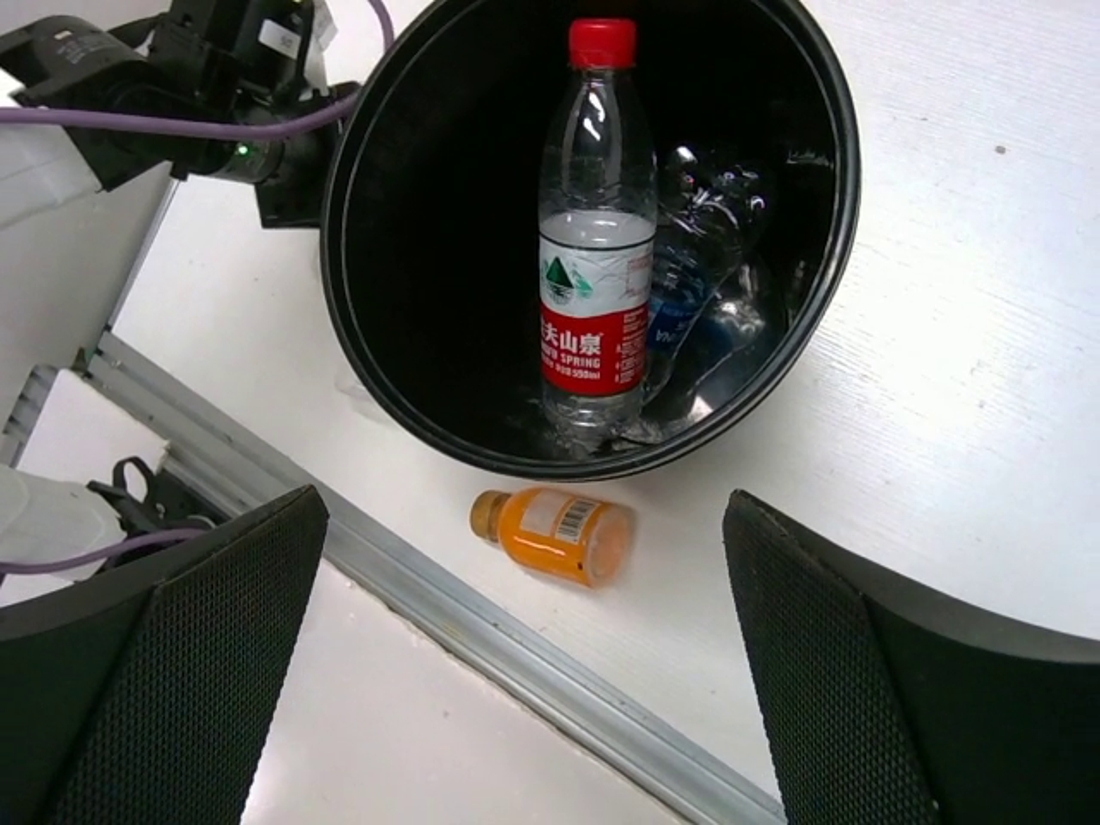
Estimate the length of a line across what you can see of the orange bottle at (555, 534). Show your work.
Physical span ≈ 12.6 cm
Opposite edges: (470, 513), (627, 552)
Span in the image = √((627 − 470)² + (552 − 513)²) = 162 px
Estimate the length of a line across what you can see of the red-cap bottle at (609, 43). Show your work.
Physical span ≈ 3.1 cm
Opposite edges: (569, 43), (636, 43)
Span in the image = 636 − 569 = 67 px
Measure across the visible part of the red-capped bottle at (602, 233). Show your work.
Physical span ≈ 6.0 cm
Opposite edges: (540, 233), (653, 233)
Span in the image = 653 − 540 = 113 px
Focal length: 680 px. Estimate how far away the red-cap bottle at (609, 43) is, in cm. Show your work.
Depth = focal length × physical span / span in the image = 680 × 3.1 / 67 = 31.5 cm
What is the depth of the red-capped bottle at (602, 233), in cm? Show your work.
Depth = focal length × physical span / span in the image = 680 × 6.0 / 113 = 36.1 cm
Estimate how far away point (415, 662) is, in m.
0.58
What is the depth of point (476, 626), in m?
0.57
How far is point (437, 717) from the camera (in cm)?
56.6
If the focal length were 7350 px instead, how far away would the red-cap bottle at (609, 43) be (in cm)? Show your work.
Depth = focal length × physical span / span in the image = 7350 × 3.1 / 67 = 340.1 cm
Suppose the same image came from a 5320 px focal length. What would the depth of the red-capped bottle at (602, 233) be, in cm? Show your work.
Depth = focal length × physical span / span in the image = 5320 × 6.0 / 113 = 282.5 cm
